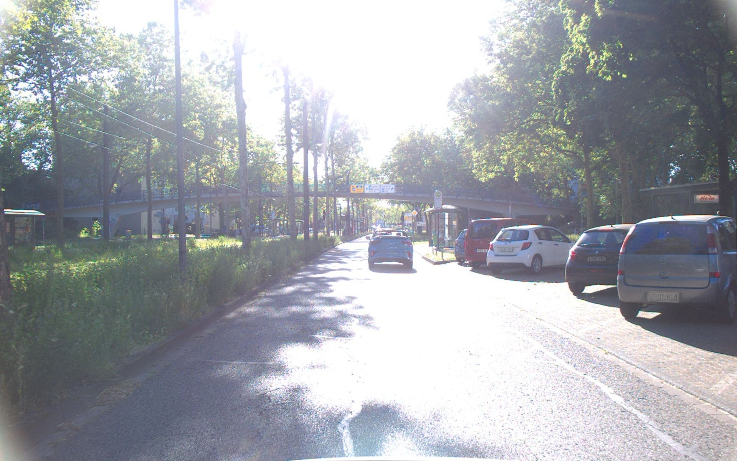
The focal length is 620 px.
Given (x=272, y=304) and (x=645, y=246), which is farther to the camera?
(x=272, y=304)

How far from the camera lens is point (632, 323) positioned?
983 centimetres

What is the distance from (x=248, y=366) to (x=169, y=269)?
5460mm

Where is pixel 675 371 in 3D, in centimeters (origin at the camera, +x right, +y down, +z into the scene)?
(329, 150, 677)

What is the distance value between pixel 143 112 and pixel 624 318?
3491 centimetres

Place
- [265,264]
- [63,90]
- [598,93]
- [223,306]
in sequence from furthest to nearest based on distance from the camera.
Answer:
[63,90] → [598,93] → [265,264] → [223,306]

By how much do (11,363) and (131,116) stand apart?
124 feet

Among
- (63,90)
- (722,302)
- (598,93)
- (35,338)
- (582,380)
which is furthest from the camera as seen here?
(63,90)

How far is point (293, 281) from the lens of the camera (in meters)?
17.5

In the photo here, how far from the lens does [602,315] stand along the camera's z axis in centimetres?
1081

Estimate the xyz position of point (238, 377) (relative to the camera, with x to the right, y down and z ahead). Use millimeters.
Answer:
(-1425, 1506, 6507)

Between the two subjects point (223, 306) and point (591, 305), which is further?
point (591, 305)

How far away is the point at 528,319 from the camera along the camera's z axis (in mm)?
10992

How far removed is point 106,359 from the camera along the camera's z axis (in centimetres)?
581

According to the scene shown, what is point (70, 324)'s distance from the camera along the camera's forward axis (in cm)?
520

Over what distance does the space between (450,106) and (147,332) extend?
1400 inches

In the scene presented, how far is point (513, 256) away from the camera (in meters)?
19.6

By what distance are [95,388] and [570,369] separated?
4.93 m

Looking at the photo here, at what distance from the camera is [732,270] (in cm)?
932

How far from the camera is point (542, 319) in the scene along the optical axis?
10.8 m

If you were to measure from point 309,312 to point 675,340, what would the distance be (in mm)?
5995

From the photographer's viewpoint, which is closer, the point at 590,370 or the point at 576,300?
the point at 590,370

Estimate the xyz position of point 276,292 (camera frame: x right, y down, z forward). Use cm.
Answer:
(-233, 149, 1466)
